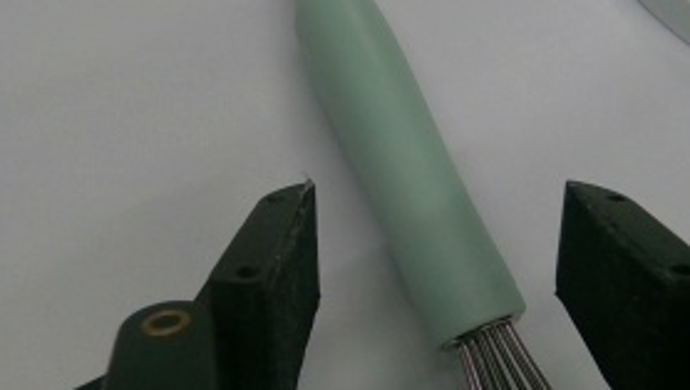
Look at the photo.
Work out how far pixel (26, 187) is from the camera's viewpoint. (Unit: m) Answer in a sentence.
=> The depth of pixel (26, 187) is 0.146 m.
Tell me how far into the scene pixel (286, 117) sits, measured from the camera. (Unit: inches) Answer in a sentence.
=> Seen from the camera, pixel (286, 117) lies at a depth of 6.0 in.
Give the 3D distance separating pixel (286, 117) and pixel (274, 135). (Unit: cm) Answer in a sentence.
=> As the crow flies, pixel (286, 117) to pixel (274, 135) is 0.6 cm.
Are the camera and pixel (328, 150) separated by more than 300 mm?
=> Nope.
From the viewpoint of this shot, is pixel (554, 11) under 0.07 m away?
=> Nope.
